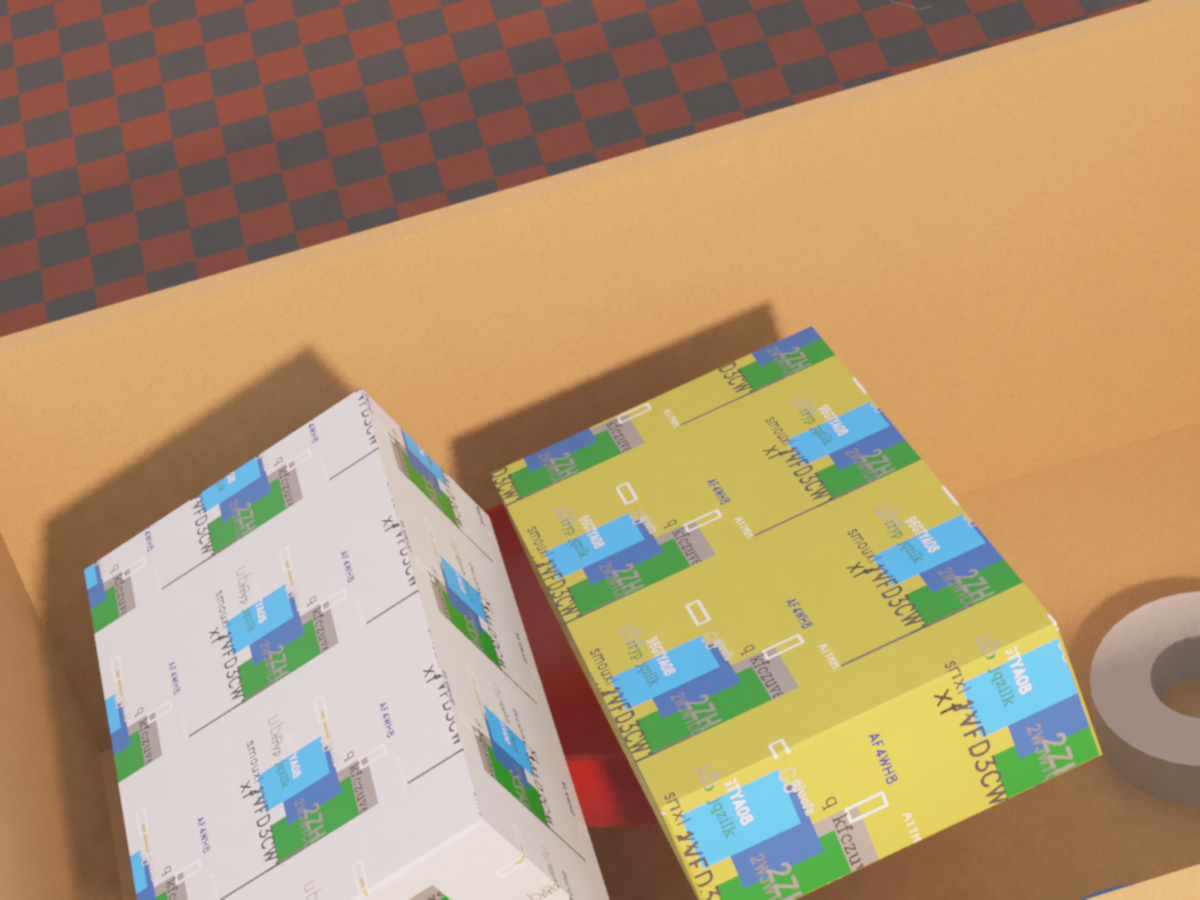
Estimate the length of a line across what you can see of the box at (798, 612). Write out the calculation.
Real size ≈ 10.0 cm
Edges: (601, 705), (978, 528)
Apparent size = √((978 − 601)² + (705 − 528)²) = 416 px
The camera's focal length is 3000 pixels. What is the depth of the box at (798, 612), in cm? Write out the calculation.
Distance from the camera = focal length × real size / apparent size = 3000 × 10.0 / 416 = 72.1 cm
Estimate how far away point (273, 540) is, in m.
0.76
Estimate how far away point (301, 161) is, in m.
1.16
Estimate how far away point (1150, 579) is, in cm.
93.3
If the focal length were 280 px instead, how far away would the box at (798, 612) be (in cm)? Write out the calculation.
Distance from the camera = focal length × real size / apparent size = 280 × 10.0 / 416 = 6.7 cm
